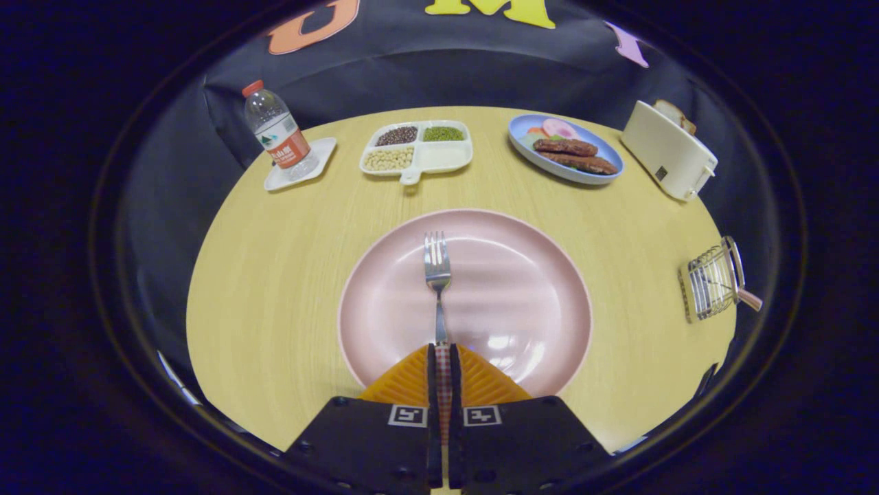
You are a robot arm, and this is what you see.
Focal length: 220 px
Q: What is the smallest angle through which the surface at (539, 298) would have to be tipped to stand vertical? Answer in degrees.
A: 86 deg
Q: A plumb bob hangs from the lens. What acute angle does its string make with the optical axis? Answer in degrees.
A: 28 deg
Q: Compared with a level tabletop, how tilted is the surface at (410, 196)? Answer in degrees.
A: 0 deg
